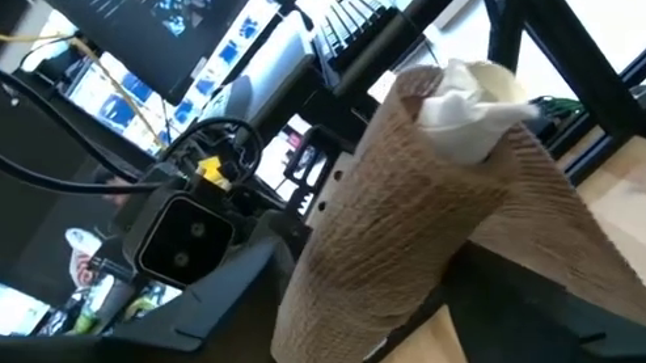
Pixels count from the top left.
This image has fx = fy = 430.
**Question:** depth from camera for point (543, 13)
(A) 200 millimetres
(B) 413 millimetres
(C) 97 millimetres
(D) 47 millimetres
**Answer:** (B)

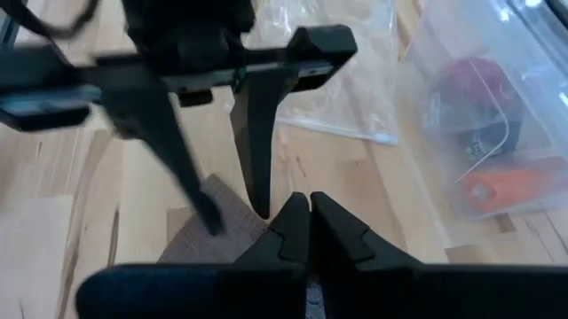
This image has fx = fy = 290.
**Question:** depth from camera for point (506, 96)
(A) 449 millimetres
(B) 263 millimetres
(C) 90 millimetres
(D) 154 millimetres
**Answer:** (B)

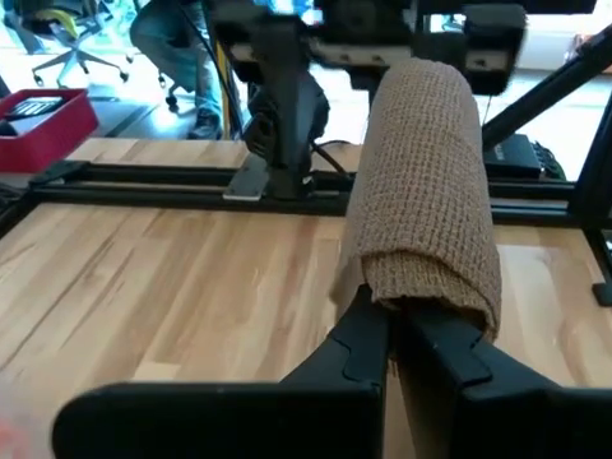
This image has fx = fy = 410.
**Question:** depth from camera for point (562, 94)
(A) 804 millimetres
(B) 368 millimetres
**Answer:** (B)

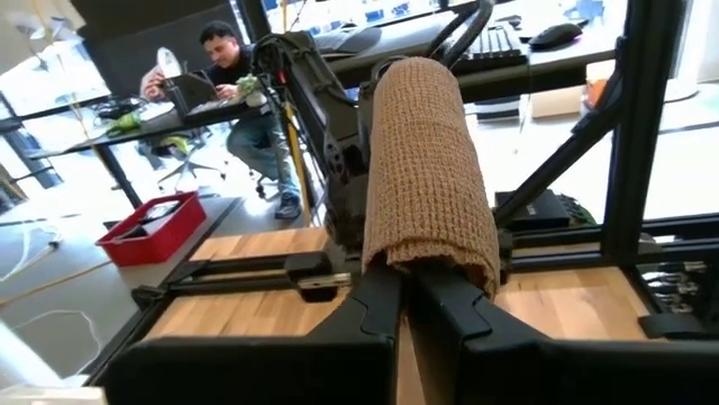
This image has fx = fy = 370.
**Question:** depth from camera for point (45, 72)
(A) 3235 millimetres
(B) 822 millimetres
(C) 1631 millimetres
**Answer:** (A)

